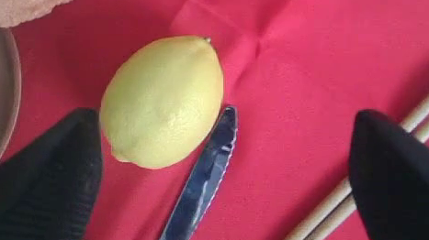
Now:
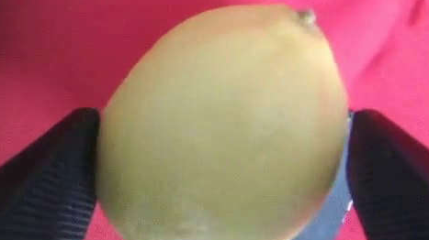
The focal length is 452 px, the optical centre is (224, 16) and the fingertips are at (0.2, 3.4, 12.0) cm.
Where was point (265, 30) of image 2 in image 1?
[189, 44]
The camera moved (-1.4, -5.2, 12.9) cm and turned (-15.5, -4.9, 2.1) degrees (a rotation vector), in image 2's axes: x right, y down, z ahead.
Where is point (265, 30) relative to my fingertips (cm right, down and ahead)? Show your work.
Match in image 1: (189, 44)
Lens distortion: small
Without the rotation = (189, 44) rotated by (15.5, 4.9, -2.1) degrees = (226, -79)
Parallax in y = -79 - 30 = -109 px
Pixels from centre = -79 - 16 = -95 px
Depth = (focal length × move down - pixels from centre × move ahead) / parallax = (452 × (-5.2) - (-95) × 12.9) / (-109) = (-2350.4 - (-1225.5)) / (-109) = -1124.9 / (-109) = 10.3 cm
Right of the camera = (x - centre x) × depth / focal length = (265 - 224) × 10.3 / 452 = 0.9 cm
Down from the camera = (y - centre y) × depth / focal length = (30 - 16) × 10.3 / 452 = 0.3 cm
Offset = (right, down, depth) - fingertips = (0.9, 0.3, 10.3) - (0.2, 3.4, 12.0) = (0.7, -3.1, -1.7) cm
Is that point where the fingertips would close? no
